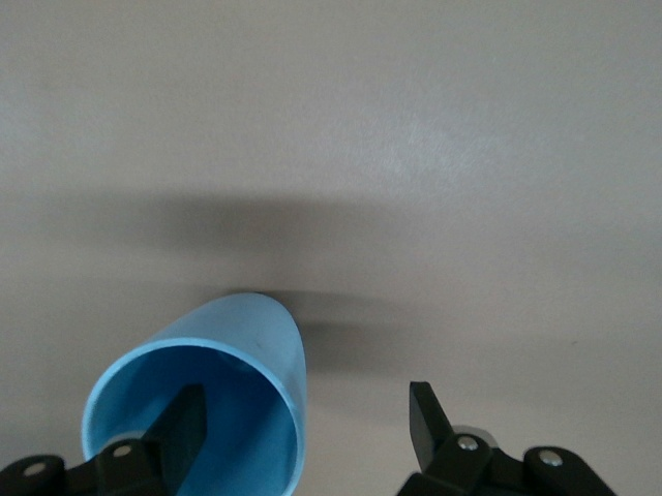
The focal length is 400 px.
### I'm checking: pixel (x=426, y=230) further than 450 millimetres from the camera? True or false?
False

### For this image, determine the depth of the cup at (x=240, y=339). Answer in mm. A rough figure will do. Answer in a sentence.
The cup at (x=240, y=339) is at a depth of 148 millimetres.

### Estimate depth: pixel (x=478, y=353). Answer in mm. A rough figure will do. Answer in a sentence.
The camera sees pixel (x=478, y=353) at a depth of 235 millimetres.

